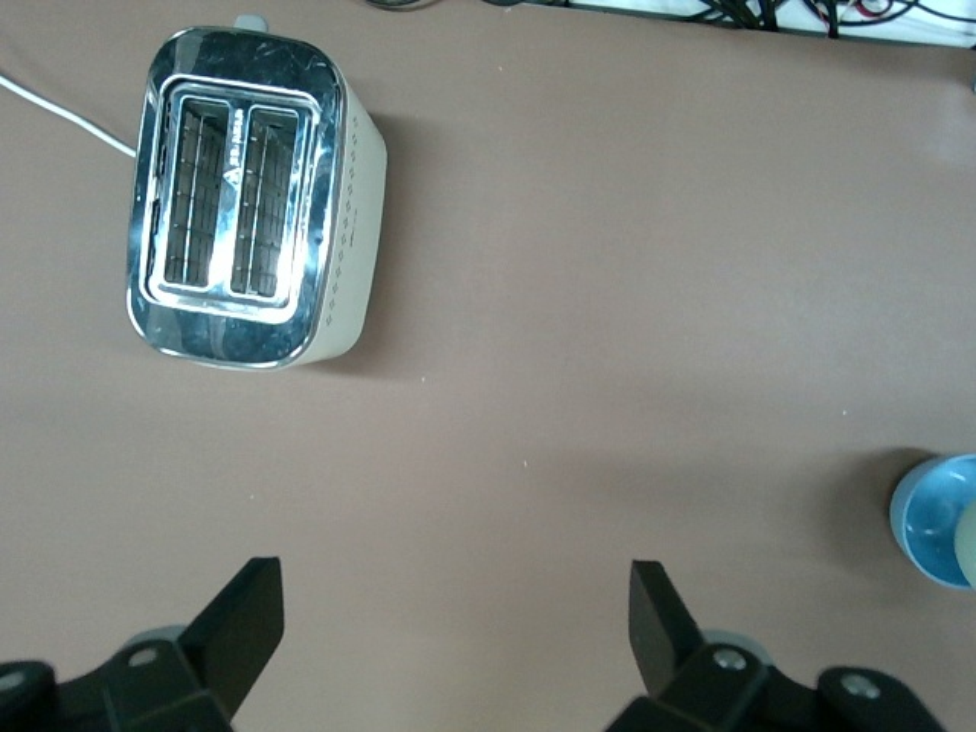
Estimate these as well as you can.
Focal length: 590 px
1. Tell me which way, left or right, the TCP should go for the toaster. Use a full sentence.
Relative to my fingers, the toaster is on my left.
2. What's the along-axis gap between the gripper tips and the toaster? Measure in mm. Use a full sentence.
The remaining forward travel before the fingers are even with the toaster is 329 millimeters.
